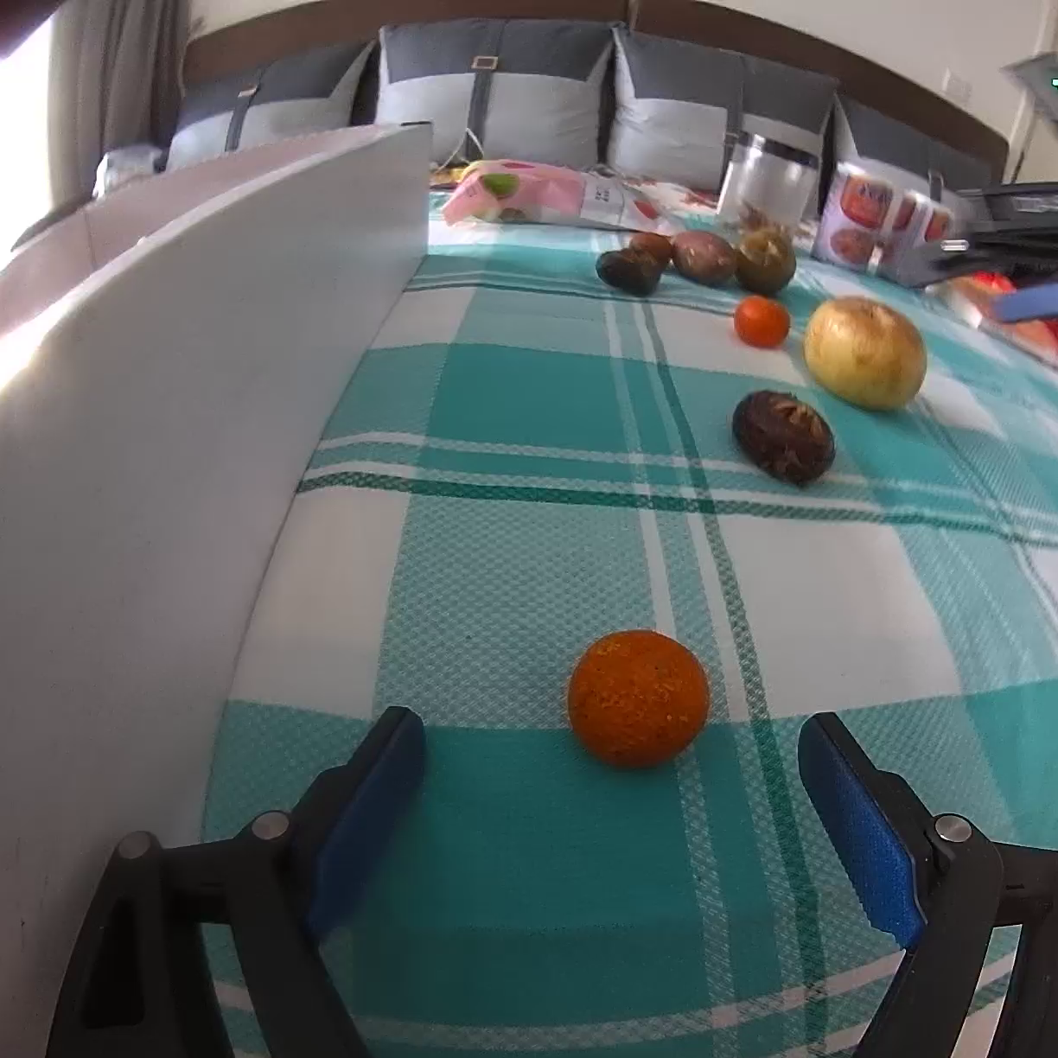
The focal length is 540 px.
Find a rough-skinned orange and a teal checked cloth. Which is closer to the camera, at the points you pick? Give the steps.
Rough-skinned orange: pixel (638, 698), depth ≈ 10.8 cm
Teal checked cloth: pixel (919, 606), depth ≈ 16.7 cm
Depths: 10.8 < 16.7
Answer: rough-skinned orange
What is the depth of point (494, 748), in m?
0.12
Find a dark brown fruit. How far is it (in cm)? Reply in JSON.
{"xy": [782, 435], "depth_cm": 18.9}
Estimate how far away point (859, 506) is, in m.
0.20
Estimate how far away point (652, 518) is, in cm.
17.4
